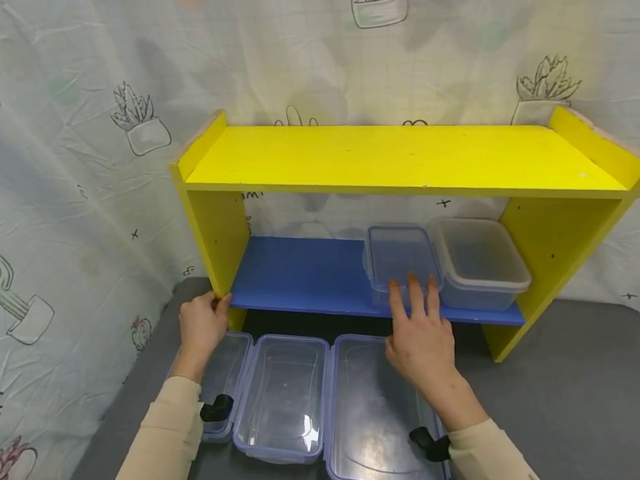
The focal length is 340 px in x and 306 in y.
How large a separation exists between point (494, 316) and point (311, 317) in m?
0.501

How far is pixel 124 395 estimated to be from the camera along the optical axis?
0.590 m

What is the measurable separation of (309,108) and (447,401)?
0.482 meters

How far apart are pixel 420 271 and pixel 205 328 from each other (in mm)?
343

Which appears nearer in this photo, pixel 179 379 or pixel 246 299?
pixel 179 379

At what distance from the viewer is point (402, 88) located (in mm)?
496

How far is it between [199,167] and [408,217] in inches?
15.85

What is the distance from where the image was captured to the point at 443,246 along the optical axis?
58.1cm

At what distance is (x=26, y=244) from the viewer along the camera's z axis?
0.383 metres

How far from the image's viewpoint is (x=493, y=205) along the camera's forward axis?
639mm

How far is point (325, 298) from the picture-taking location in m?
0.593

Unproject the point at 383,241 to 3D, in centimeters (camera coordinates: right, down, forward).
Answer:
(11.1, 0.3, 60.2)

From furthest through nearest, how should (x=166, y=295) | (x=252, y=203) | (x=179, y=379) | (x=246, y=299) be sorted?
1. (x=166, y=295)
2. (x=252, y=203)
3. (x=246, y=299)
4. (x=179, y=379)

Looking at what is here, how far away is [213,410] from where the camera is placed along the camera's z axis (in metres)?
0.460

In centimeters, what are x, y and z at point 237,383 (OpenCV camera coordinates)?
(-13.5, 25.7, 53.5)

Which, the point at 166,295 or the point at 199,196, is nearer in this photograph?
the point at 199,196

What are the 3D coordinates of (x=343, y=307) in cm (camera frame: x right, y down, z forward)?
(3.9, 12.8, 57.9)

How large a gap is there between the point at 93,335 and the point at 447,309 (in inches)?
22.02

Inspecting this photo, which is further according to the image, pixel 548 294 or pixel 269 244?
pixel 269 244

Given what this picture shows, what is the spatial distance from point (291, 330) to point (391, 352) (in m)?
0.504

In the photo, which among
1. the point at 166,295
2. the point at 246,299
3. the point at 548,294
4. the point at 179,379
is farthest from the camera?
the point at 166,295

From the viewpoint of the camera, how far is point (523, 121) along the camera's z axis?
1.757 ft

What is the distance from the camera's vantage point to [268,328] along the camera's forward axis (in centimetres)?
93.3
